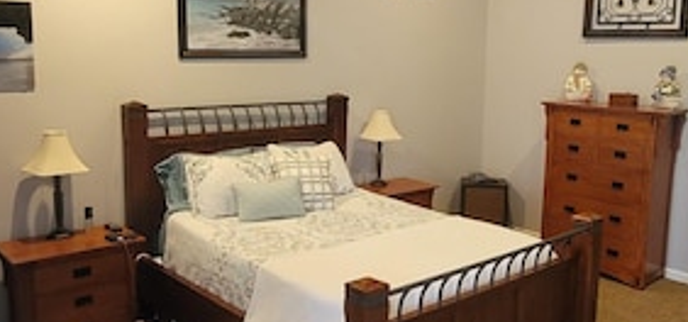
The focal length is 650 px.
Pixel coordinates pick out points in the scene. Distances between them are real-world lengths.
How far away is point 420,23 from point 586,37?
1.33 meters

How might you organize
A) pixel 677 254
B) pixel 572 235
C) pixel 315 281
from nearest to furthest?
pixel 315 281 → pixel 572 235 → pixel 677 254

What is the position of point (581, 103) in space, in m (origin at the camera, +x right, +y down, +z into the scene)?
(1.81, -0.44, 4.85)

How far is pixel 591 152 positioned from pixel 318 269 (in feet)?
8.88

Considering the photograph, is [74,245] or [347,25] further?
[347,25]

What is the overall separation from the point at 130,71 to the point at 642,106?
360cm

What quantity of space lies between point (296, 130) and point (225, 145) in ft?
1.85

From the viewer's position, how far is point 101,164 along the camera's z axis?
13.0 ft

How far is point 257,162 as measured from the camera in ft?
13.6

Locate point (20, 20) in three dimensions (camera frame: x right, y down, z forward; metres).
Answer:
(-1.71, -0.75, 3.57)

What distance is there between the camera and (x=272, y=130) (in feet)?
15.1

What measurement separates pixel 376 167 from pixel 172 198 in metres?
1.86

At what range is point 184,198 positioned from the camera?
3995mm

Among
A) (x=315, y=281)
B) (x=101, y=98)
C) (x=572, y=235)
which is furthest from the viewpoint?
(x=101, y=98)

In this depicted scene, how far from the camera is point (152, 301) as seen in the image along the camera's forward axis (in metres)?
4.00

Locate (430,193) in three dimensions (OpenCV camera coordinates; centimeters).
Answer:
(69, 25, 508)

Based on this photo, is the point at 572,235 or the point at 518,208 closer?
the point at 572,235

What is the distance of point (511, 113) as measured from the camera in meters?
5.74

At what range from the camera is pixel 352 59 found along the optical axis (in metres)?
5.04

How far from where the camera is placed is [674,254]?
188 inches

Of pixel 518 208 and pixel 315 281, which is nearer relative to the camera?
pixel 315 281

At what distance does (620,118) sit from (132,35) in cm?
331

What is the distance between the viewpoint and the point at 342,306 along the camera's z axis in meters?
2.59
